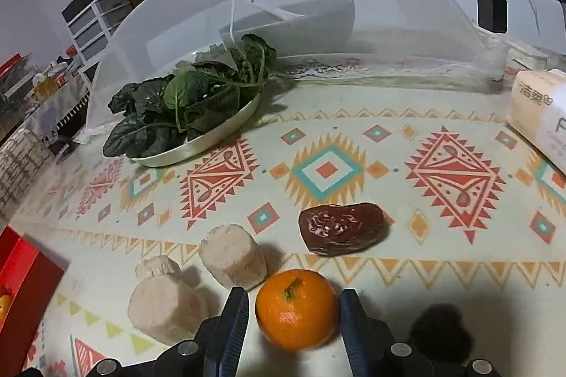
Edge to edge, the orange spans 0.04 meters.
